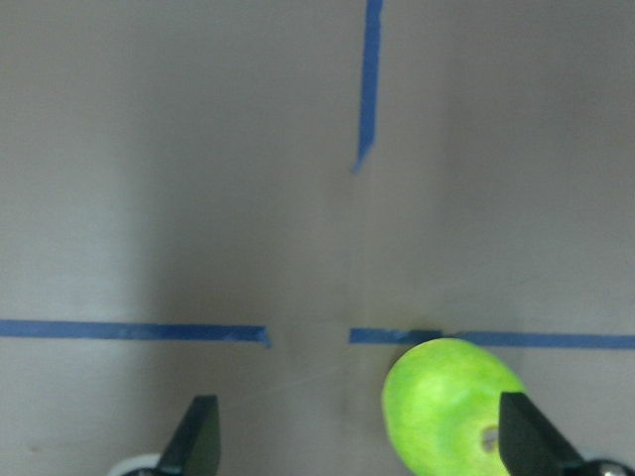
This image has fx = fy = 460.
(1) With 170 millimetres more along my pointing direction, would I still be short of the green apple?
Solution: no
(2) Looking at the gripper, is the green apple off to its left or its right?
Solution: right
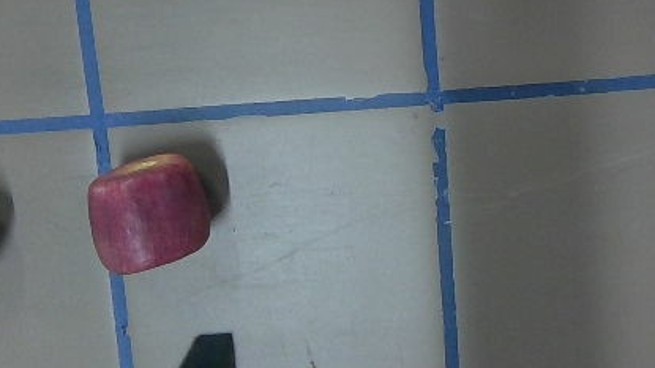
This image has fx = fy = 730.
(3) With 180 millimetres more along my pointing direction, would I still be short of the red apple @ (149, 210)?
Solution: yes
(4) Looking at the gripper, is the red apple @ (149, 210) off to its left or its right?
Solution: left
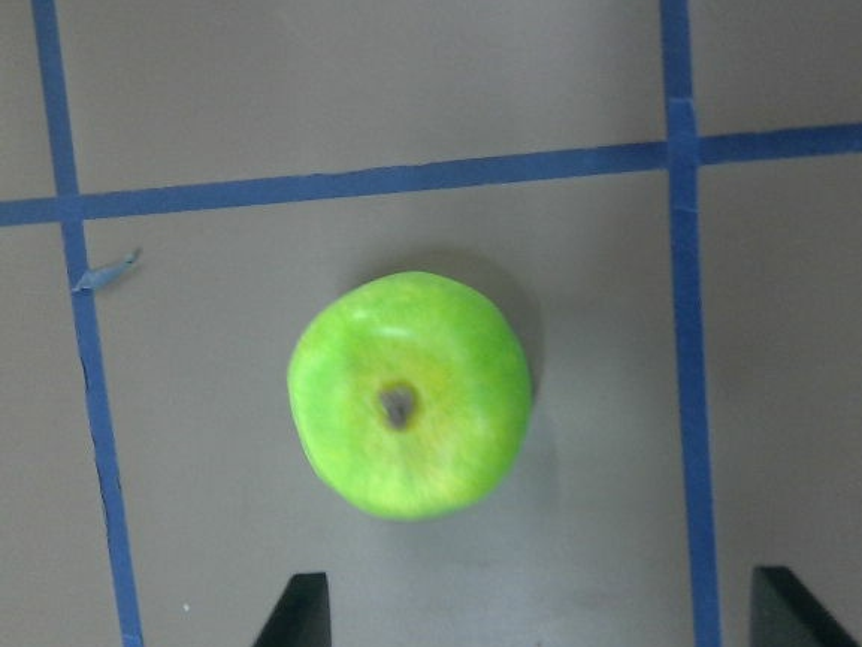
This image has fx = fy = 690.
(5) With 29 millimetres more along my pointing direction, would I still be short of the green apple?
Solution: yes
(6) Looking at the gripper, is the green apple off to its left or its right?
Solution: left
